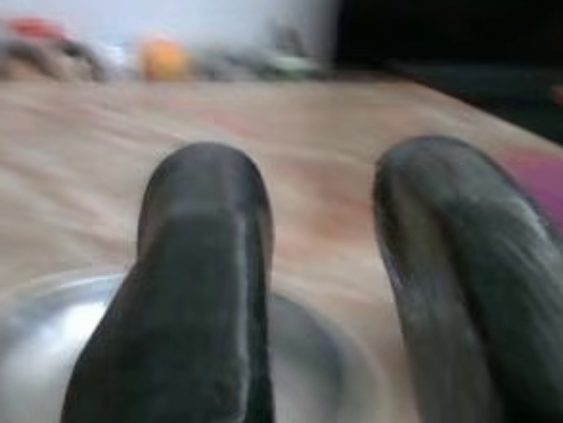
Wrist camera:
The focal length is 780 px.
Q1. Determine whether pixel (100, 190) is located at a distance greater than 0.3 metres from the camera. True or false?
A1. True

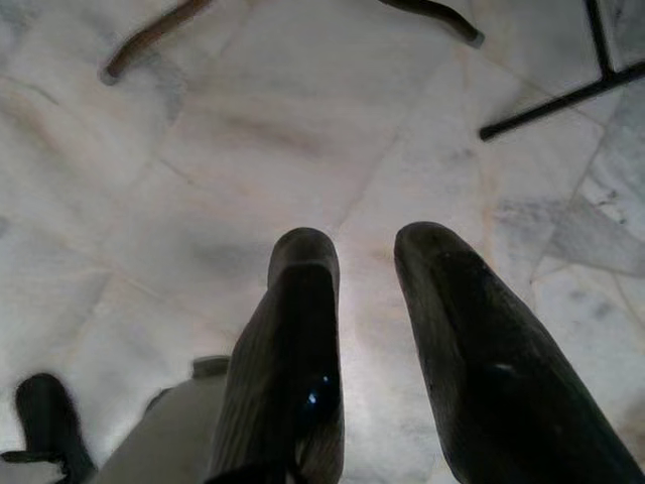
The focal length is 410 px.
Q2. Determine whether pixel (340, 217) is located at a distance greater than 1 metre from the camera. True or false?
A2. False

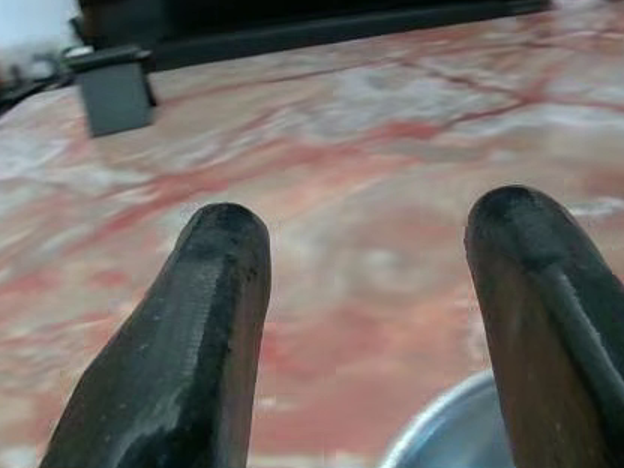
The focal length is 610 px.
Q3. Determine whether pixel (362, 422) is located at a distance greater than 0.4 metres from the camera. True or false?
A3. False

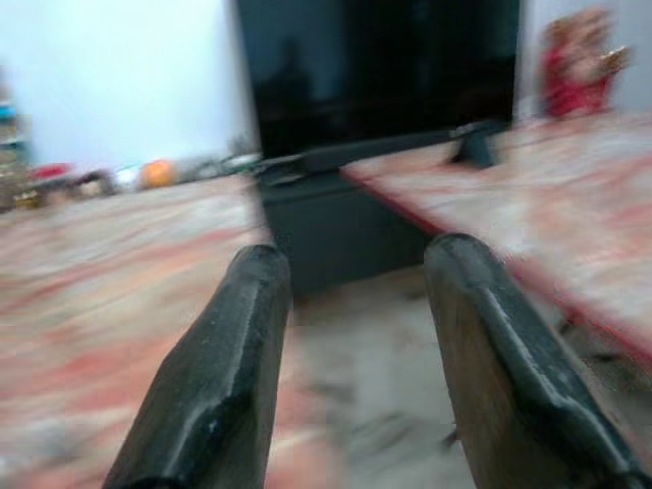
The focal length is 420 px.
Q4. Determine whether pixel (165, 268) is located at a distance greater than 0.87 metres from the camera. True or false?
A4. False

